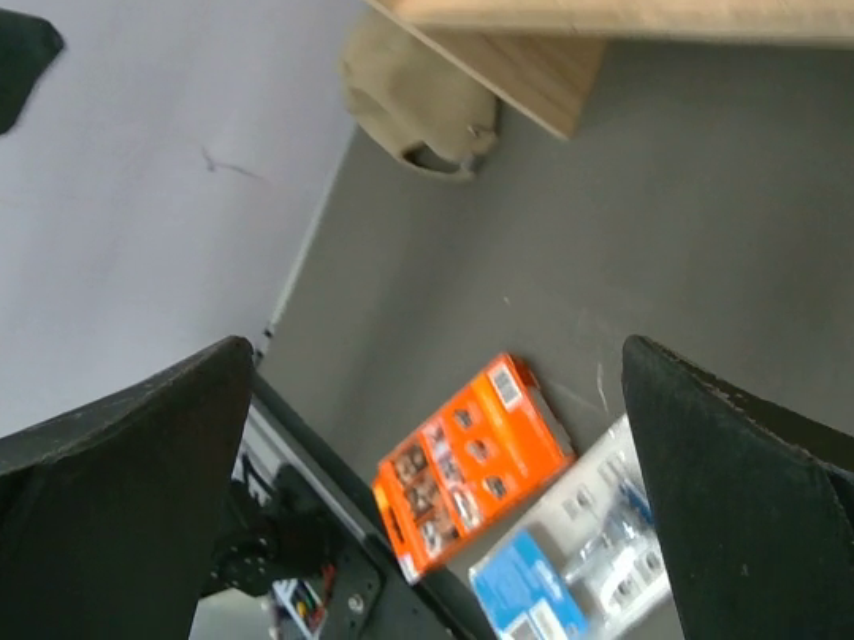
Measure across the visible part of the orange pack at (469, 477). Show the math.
Actual size ≈ 10.3 cm
Edges: (427, 421), (500, 517)
Apparent size = √((500 − 427)² + (517 − 421)²) = 121 px
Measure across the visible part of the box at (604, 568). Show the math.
Actual size ≈ 10.6 cm
Edges: (537, 501), (648, 612)
Apparent size = √((648 − 537)² + (612 − 501)²) = 157 px
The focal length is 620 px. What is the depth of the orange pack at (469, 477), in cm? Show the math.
Distance from the camera = focal length × actual size ÷ apparent size = 620 × 10.3 ÷ 121 = 52.8 cm
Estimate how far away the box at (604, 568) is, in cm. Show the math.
Distance from the camera = focal length × actual size ÷ apparent size = 620 × 10.6 ÷ 157 = 41.9 cm
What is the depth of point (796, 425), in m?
0.092
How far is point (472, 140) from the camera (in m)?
0.587
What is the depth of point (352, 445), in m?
0.641
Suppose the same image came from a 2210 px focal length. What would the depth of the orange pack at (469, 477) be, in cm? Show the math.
Distance from the camera = focal length × actual size ÷ apparent size = 2210 × 10.3 ÷ 121 = 188.1 cm
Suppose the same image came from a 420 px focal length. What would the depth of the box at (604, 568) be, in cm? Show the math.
Distance from the camera = focal length × actual size ÷ apparent size = 420 × 10.6 ÷ 157 = 28.4 cm
